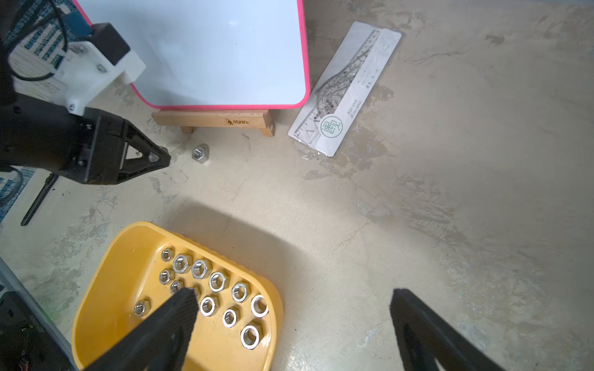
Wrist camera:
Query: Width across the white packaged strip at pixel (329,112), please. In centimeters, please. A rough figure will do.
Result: That'd be about 8 cm.
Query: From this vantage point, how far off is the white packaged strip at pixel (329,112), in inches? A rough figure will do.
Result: Roughly 12 in.
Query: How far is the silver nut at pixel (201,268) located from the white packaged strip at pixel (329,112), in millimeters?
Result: About 285 mm, straight-line.
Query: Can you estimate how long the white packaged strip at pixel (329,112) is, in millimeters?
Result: Roughly 211 mm at its longest.
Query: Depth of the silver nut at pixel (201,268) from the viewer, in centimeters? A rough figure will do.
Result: The camera is 30 cm from the silver nut at pixel (201,268).
